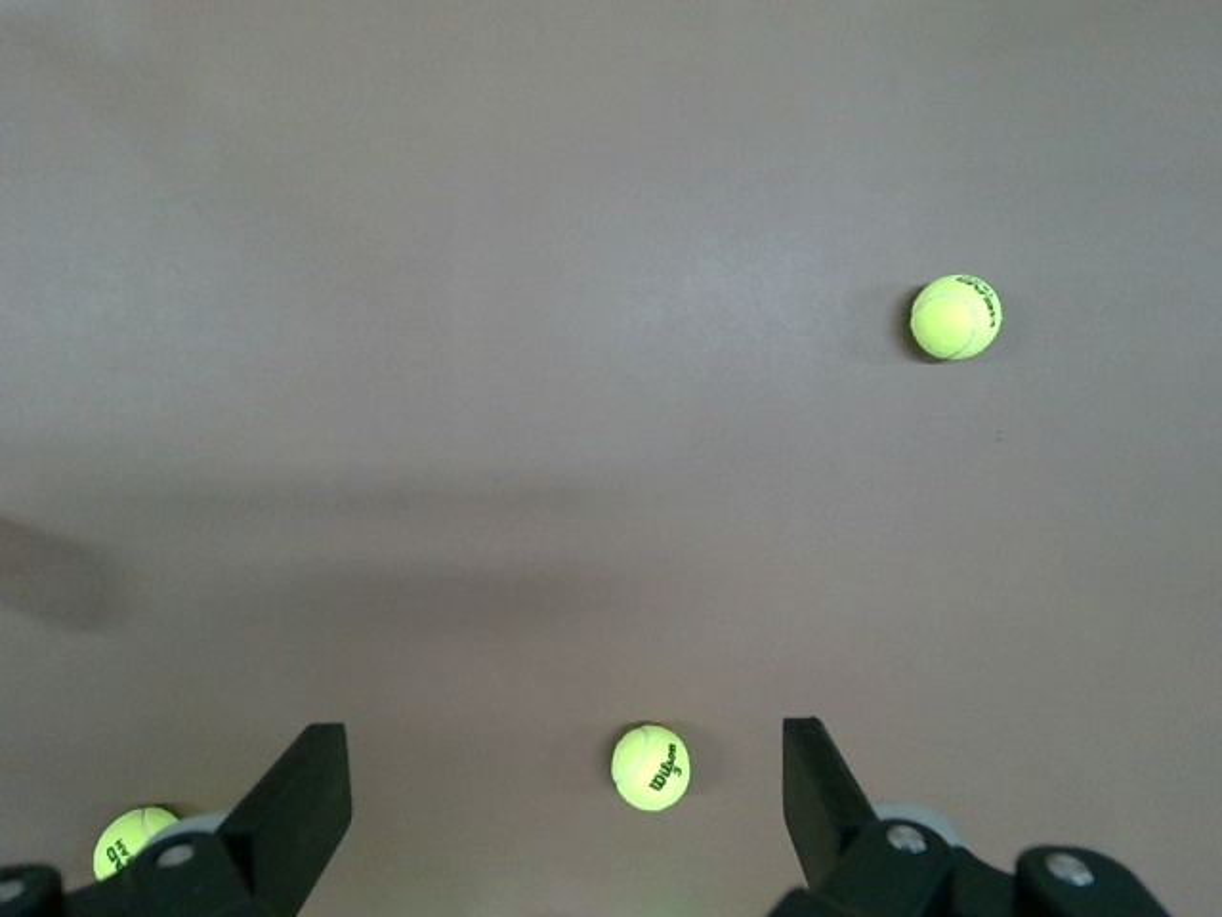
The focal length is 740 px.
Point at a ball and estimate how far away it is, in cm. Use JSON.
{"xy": [957, 310], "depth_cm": 56.5}
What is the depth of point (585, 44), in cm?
59.7
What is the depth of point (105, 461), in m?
0.642
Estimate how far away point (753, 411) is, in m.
0.633
